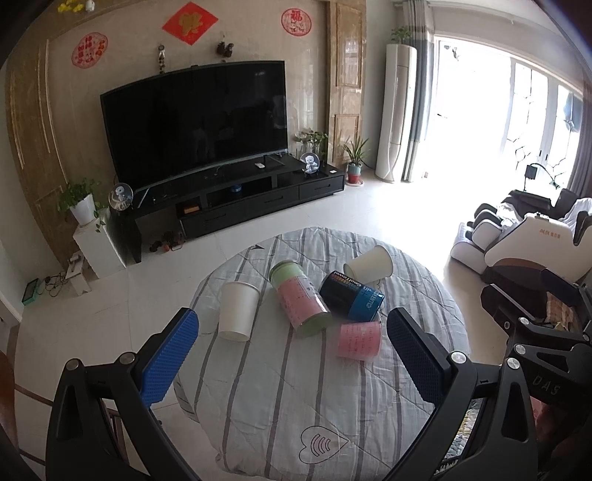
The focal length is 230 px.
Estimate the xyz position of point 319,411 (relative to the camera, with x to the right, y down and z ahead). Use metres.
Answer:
(0.042, 0.248, 0.267)

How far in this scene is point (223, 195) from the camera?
175.3cm

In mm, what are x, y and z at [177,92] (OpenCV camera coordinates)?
(-789, -1047, 1182)

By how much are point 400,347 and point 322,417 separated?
0.871 feet

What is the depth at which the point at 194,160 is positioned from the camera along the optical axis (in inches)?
61.96

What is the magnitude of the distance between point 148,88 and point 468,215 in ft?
10.60

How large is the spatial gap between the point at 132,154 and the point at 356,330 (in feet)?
5.67

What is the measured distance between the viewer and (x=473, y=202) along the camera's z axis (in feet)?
7.32

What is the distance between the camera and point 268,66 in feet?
4.52

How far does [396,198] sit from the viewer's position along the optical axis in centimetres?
223.1

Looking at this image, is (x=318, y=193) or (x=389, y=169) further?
(x=389, y=169)

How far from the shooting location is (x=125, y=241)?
1.46m

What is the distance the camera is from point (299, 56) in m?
1.57

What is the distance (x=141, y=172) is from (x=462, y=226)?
2.67 m

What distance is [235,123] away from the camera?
5.137 ft

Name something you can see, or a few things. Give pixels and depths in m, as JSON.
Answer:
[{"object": "pink cup", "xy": [359, 339], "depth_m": 0.312}, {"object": "large dark television", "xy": [196, 126], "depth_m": 1.422}, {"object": "green-and-pink canister", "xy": [300, 302], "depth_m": 0.361}, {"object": "black-and-blue cup", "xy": [352, 298], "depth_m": 0.371}, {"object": "round table", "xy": [333, 418], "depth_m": 0.257}, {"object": "white paper cup", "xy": [237, 311], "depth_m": 0.350}]

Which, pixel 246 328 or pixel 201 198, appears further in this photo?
pixel 201 198

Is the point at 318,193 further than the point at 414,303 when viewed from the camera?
Yes
